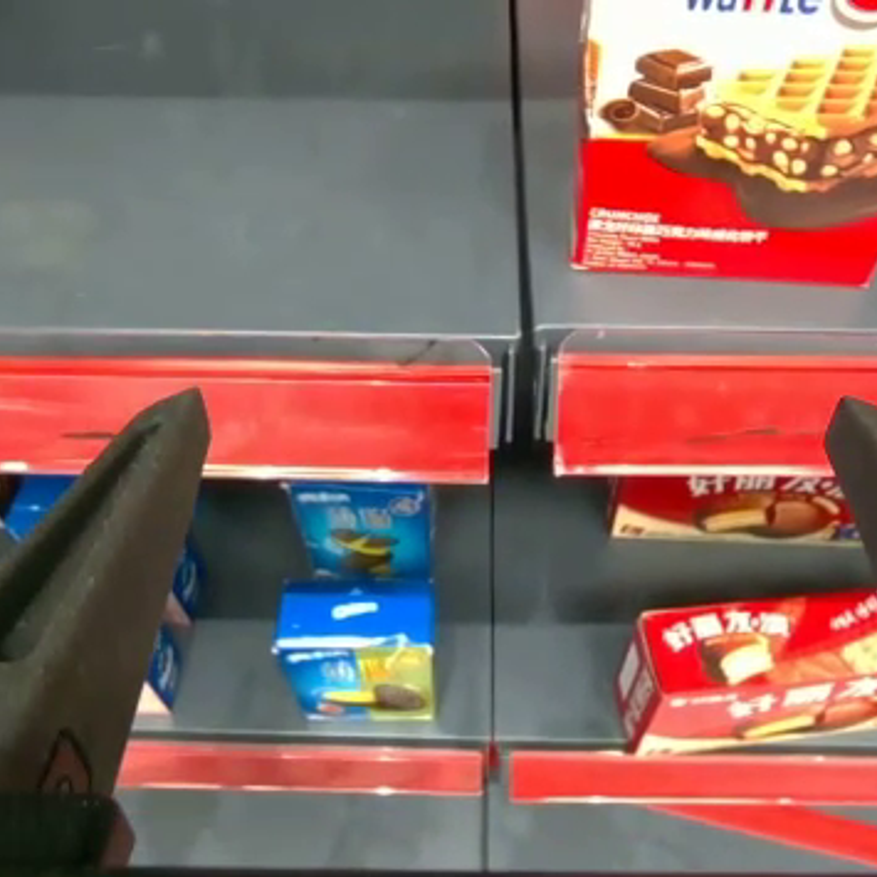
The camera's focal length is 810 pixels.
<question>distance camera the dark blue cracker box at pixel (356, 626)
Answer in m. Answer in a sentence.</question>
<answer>Relative to the camera, the dark blue cracker box at pixel (356, 626) sits at a depth of 0.497m.</answer>
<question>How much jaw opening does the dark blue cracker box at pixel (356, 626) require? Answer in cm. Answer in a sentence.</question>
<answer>To grasp the dark blue cracker box at pixel (356, 626), the gripper must open about 9.8cm.</answer>
